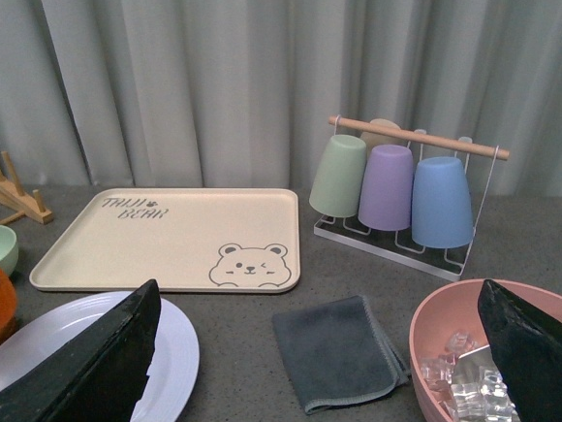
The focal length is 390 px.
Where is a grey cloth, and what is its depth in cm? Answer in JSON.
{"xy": [342, 362], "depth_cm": 41.5}
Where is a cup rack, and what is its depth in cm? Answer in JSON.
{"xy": [396, 246], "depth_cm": 59.4}
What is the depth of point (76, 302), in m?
0.46
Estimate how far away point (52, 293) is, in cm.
52.9
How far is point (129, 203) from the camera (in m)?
0.73
